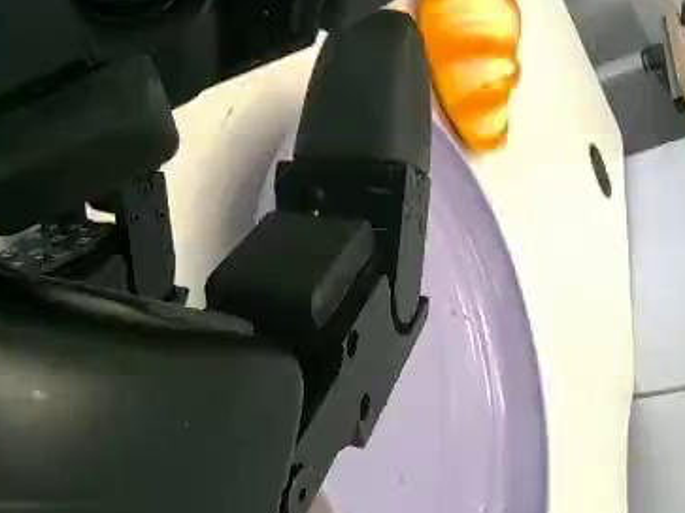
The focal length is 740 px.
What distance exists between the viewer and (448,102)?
378 millimetres

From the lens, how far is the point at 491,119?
388 mm

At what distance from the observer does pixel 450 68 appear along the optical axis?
371mm

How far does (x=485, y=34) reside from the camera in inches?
14.50
